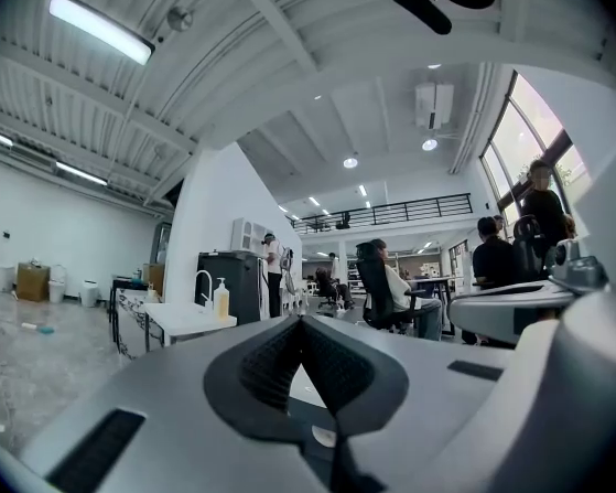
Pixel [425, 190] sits 587 centimeters from the camera.
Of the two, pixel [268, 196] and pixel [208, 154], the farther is pixel [268, 196].
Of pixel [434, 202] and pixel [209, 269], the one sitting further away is pixel [434, 202].
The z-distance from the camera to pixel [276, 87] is 113 centimeters.
